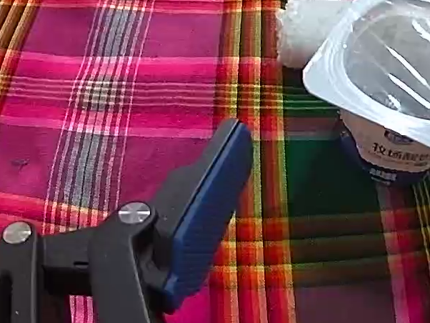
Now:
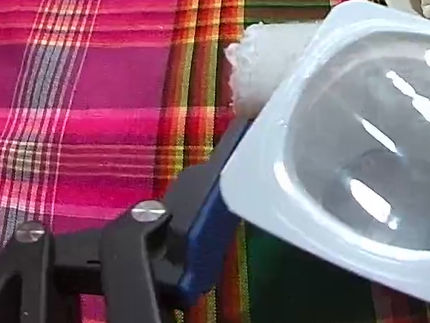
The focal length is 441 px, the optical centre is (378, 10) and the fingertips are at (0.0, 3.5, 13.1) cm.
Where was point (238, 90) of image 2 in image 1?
[285, 40]
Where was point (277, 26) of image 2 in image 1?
out of view
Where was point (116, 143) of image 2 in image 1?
[182, 81]
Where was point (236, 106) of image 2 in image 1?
[282, 53]
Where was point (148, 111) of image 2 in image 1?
[208, 59]
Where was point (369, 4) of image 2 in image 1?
out of view
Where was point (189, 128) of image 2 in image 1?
[242, 71]
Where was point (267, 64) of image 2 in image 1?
[307, 23]
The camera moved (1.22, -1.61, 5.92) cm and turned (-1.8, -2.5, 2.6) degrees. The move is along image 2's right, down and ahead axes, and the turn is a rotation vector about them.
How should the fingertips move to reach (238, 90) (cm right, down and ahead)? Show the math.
In image 1: (285, 40)
Lens distortion: too large to triangulate
Depth ~ 13.1 cm
Right of the camera ~ -4.4 cm
Down from the camera ~ 2.5 cm
Offset = (right, down, depth) - fingertips = (-4.4, 2.5, 13.1) - (0.0, 3.5, 13.1) = (-4.4, -1.0, 0.0) cm
Between the fingers? maybe
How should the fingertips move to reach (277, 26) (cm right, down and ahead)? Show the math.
In image 1: out of view, so can't triangulate
Depth ~ 14.8 cm
Right of the camera = (x - centre x) * depth / focal length = (277 - 378) * 14.8 / 441 = -3.4 cm
Down from the camera = (y - centre y) * depth / focal length = (26 - 10) * 14.8 / 441 = 0.5 cm
Offset = (right, down, depth) - fingertips = (-3.4, 0.5, 14.8) - (0.0, 3.5, 13.1) = (-3.4, -3.0, 1.7) cm
Between the fingers? no
